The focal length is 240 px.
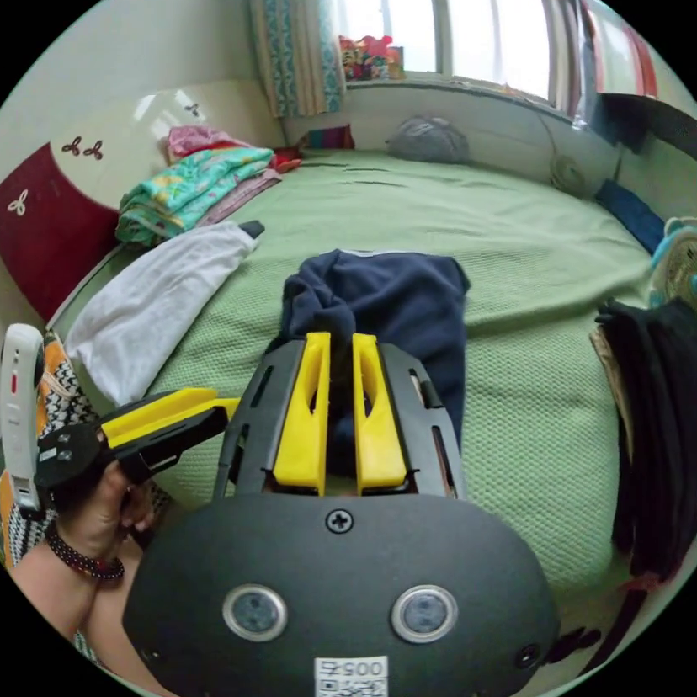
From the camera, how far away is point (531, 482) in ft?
0.534

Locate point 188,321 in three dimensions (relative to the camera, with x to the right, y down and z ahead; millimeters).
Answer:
(-239, -38, 302)

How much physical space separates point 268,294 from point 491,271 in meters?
0.365

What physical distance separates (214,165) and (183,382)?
68.2cm

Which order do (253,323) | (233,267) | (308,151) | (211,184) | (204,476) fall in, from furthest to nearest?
(308,151)
(211,184)
(233,267)
(253,323)
(204,476)

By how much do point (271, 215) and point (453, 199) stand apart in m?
0.507

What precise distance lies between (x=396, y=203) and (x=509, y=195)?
480 mm

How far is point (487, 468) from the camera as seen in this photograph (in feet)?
0.595

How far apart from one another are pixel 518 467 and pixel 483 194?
0.792 metres

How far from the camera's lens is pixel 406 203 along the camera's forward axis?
20.38 inches

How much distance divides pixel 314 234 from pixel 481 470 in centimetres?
46.6

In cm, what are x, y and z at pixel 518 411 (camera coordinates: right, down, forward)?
(18.3, 6.9, 21.0)

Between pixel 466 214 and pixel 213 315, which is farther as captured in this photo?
pixel 466 214

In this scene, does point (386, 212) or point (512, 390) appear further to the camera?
point (386, 212)

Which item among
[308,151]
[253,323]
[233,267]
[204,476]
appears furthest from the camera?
[308,151]

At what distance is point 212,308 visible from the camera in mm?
334

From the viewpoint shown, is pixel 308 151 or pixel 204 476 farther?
pixel 308 151

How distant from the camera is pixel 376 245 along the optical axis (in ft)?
1.283

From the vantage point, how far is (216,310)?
0.331 meters

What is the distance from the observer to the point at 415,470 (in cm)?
6.2

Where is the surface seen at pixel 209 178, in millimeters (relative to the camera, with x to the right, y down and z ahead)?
(-411, -495, 508)

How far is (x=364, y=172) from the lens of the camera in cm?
74.7

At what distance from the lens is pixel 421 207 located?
0.497 metres
